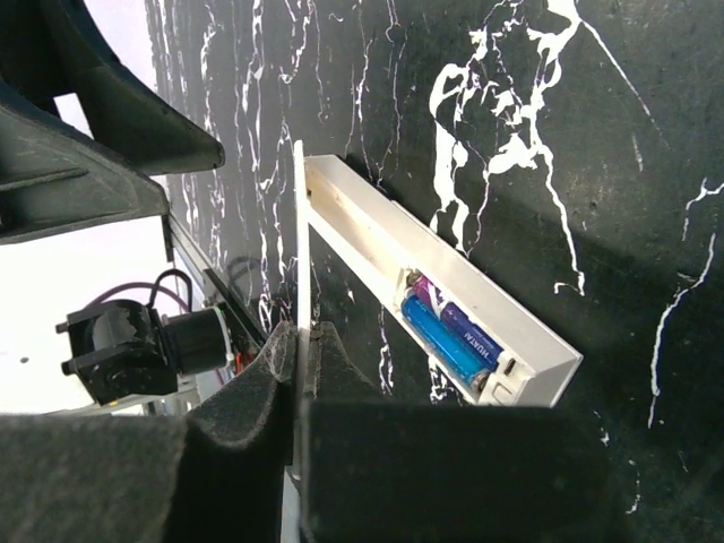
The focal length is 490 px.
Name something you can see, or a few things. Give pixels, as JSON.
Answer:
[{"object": "thin white cover strip", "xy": [301, 250]}]

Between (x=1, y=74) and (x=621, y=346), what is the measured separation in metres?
0.272

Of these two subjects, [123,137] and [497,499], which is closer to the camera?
[497,499]

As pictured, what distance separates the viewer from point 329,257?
0.919 ft

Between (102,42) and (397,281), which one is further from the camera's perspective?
(102,42)

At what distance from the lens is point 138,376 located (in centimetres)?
41.5

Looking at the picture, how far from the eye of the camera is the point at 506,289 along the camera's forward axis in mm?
170

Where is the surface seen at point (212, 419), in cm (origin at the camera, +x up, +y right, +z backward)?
(-2.2, -2.2, -7.2)

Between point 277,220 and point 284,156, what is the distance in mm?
49

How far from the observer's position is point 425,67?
0.604 feet

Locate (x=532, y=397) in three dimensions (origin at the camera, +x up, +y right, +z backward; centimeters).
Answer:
(-3.7, 4.9, -14.5)

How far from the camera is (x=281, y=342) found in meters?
0.120

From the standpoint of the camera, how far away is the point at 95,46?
0.811 feet

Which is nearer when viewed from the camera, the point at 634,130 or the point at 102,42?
the point at 634,130

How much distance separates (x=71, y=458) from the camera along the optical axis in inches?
1.18

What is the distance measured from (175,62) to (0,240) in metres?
0.375

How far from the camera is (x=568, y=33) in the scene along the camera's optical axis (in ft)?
0.440

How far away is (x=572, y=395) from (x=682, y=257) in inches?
2.17
